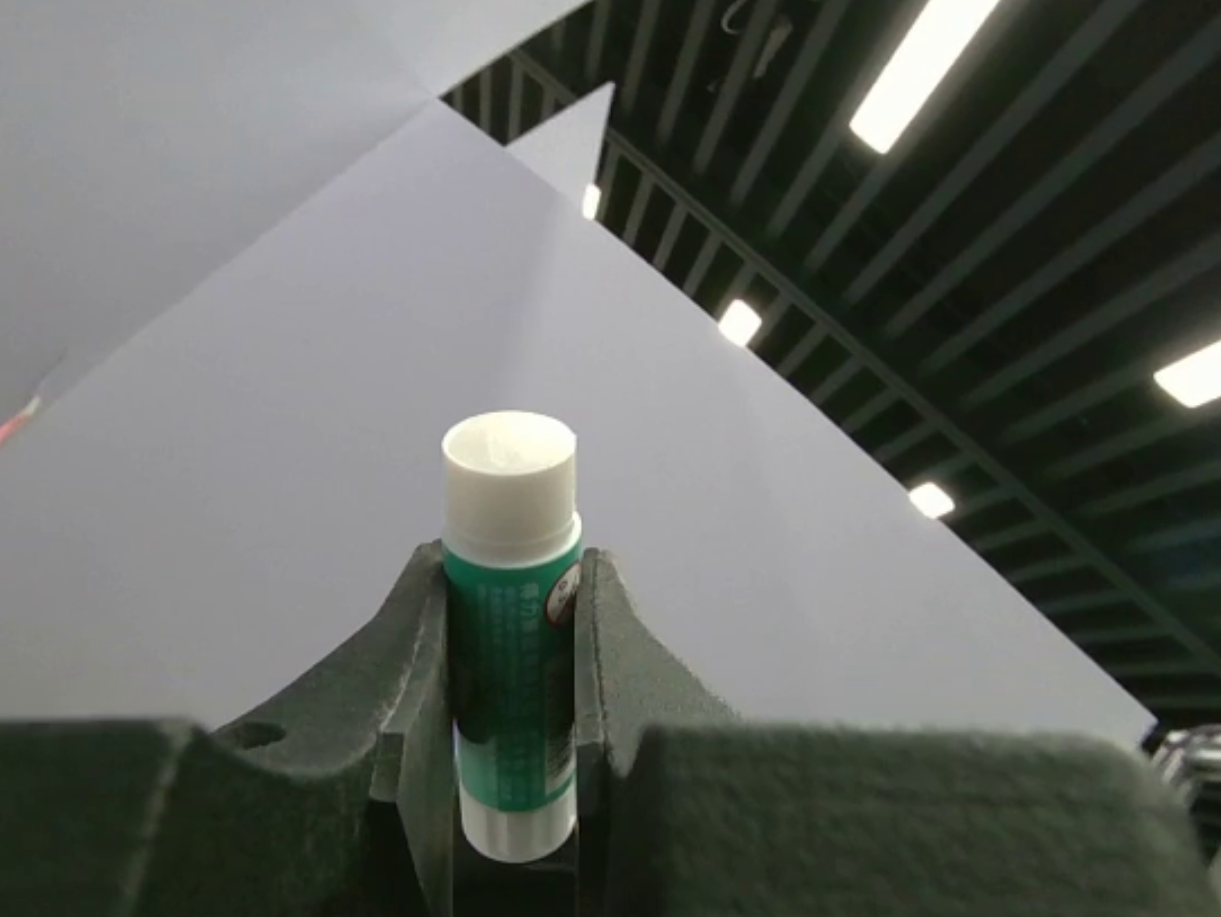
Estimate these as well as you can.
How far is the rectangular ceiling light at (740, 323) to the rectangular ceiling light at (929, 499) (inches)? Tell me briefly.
Best guess: 35.8in.

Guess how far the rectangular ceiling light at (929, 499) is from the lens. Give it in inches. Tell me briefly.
Depth: 121.9in.

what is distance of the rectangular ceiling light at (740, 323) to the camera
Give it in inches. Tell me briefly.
Its depth is about 125.5in.

